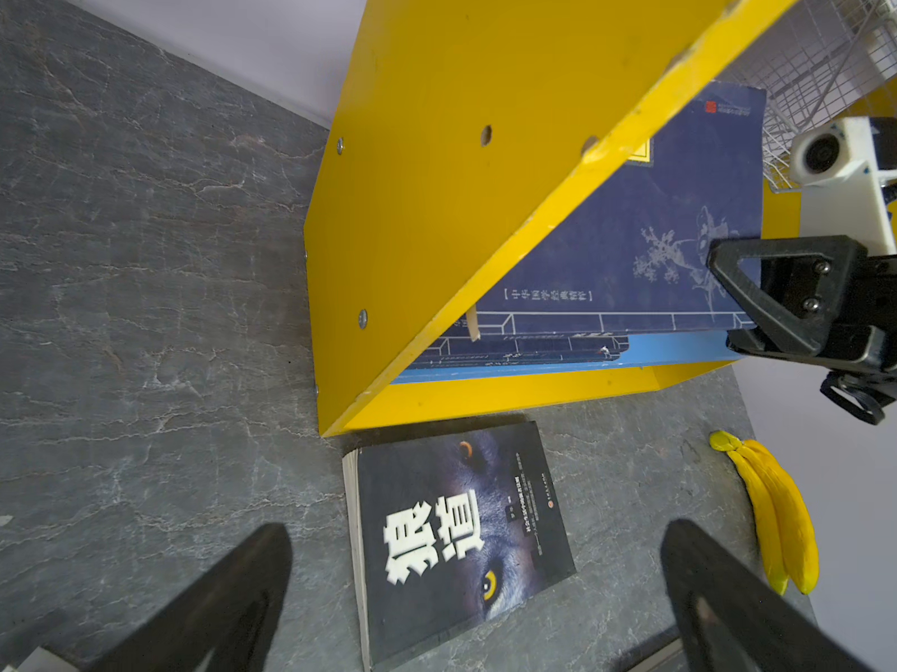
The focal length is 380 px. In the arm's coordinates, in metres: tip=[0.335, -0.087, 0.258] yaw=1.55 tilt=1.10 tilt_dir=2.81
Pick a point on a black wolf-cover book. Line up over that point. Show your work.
Black wolf-cover book: pixel (460, 535)
Going straight down, the gripper lands at: (290, 569)
Gap right in the picture: about 0.131 m
Gap up in the picture: about 0.024 m
Picture right, in the arm's axes = (cos(yaw), sin(yaw)) = (cos(1.55), sin(1.55)) = (0.021, 1.000)
Picture up, in the arm's axes = (-sin(yaw), cos(yaw)) = (-1.000, 0.021)
Move = gap right * picture right + gap up * picture up = 0.131 * (0.021, 1.000) + 0.024 * (-1.000, 0.021) = (-0.021, 0.132) m
Goal = tip + move = (0.335, -0.087) + (-0.021, 0.132) = (0.314, 0.045) m
Distance to move = sqrt((-0.021)^2 + 0.132^2) = 0.134 m
Lined up before the move (within 0.02 m)? 0.134 >= 0.02, so no
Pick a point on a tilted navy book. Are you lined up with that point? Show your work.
Tilted navy book: pixel (623, 244)
Going straight down, the gripper lands at: (290, 569)
Gap right in the picture: about 0.089 m
Gap up in the picture: about 0.131 m
Picture right, in the arm's axes = (cos(yaw), sin(yaw)) = (cos(1.55), sin(1.55)) = (0.021, 1.000)
Picture up, in the arm's axes = (-sin(yaw), cos(yaw)) = (-1.000, 0.021)
Move = gap right * picture right + gap up * picture up = 0.089 * (0.021, 1.000) + 0.131 * (-1.000, 0.021) = (-0.129, 0.092) m
Goal = tip + move = (0.335, -0.087) + (-0.129, 0.092) = (0.206, 0.005) m
Distance to move = sqrt((-0.129)^2 + 0.092^2) = 0.158 m
Lined up (within 0.02 m)? 0.158 >= 0.02, so no
